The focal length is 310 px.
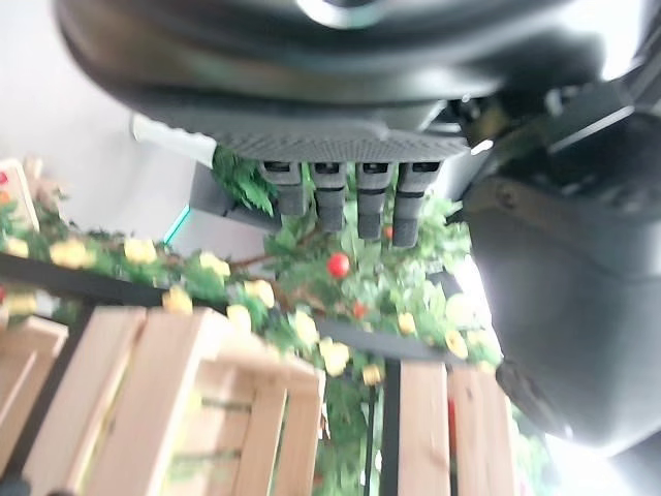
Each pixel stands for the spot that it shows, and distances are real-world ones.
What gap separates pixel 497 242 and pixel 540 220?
0.014 m

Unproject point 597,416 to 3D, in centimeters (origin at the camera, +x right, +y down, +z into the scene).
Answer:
(6.6, 4.1, 8.3)

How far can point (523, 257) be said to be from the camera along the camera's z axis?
72mm

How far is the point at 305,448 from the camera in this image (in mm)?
568

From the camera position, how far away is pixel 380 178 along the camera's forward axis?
0.140m

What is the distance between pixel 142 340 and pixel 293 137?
30.2 centimetres

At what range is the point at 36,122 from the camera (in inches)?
39.73

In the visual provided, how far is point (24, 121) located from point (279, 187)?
4.377 feet

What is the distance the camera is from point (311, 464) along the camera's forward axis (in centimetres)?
55.5

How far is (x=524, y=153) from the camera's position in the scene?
0.060 metres

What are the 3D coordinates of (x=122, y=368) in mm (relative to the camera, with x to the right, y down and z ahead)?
(-198, 94, 275)

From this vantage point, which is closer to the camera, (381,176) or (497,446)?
(381,176)

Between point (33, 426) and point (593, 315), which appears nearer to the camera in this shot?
point (593, 315)

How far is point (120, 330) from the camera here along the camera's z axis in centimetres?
29.7

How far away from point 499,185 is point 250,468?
64.6 centimetres

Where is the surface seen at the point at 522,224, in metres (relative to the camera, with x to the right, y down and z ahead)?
(0.038, -0.008, 0.067)

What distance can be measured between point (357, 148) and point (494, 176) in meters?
0.030

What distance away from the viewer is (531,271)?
7.2cm

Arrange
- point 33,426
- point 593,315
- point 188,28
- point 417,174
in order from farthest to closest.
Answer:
point 33,426 → point 417,174 → point 593,315 → point 188,28

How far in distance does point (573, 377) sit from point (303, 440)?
1.947 ft

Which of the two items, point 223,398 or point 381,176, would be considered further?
point 223,398

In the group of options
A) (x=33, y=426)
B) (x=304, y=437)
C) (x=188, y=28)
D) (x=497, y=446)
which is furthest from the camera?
(x=304, y=437)

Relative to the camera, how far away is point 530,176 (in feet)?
0.199
